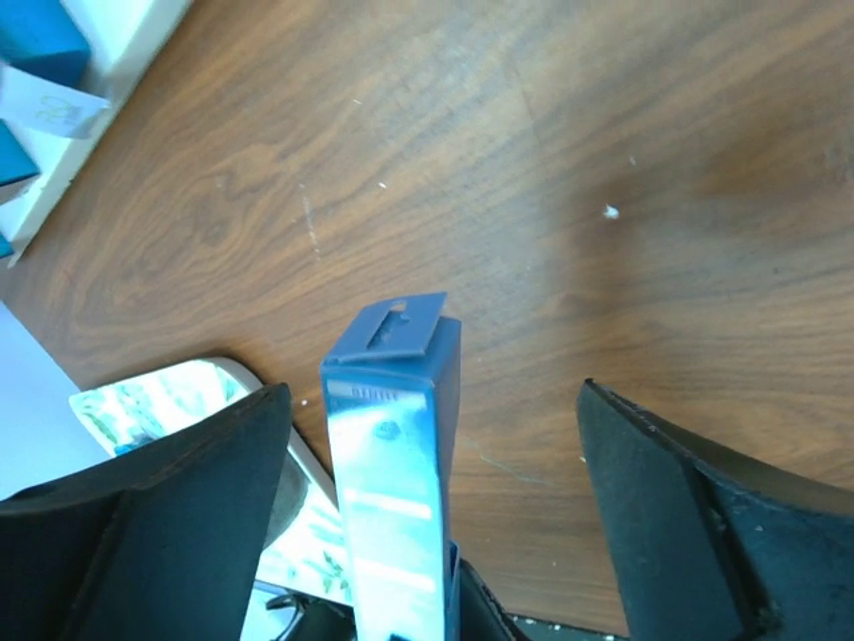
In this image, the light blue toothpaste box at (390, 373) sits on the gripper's left.
